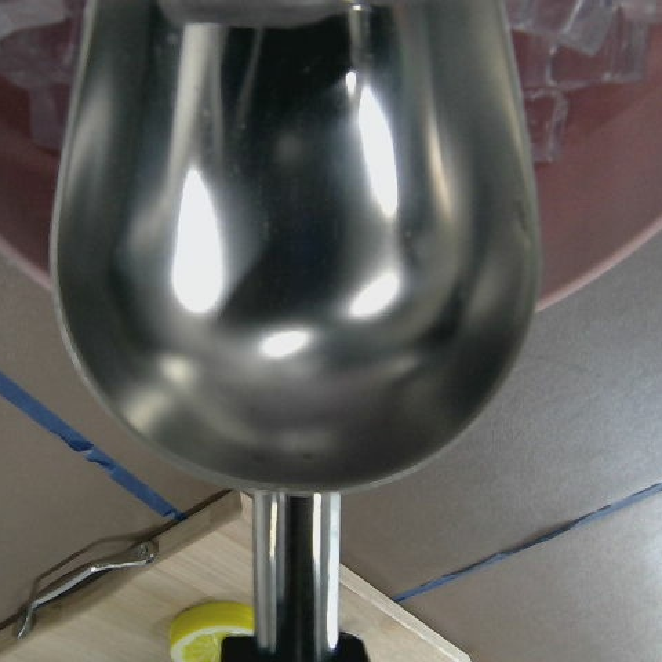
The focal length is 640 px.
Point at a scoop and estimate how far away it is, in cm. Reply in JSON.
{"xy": [297, 214], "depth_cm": 9.9}
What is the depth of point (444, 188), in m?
0.105
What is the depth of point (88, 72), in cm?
10.6
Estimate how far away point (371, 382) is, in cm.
10.5
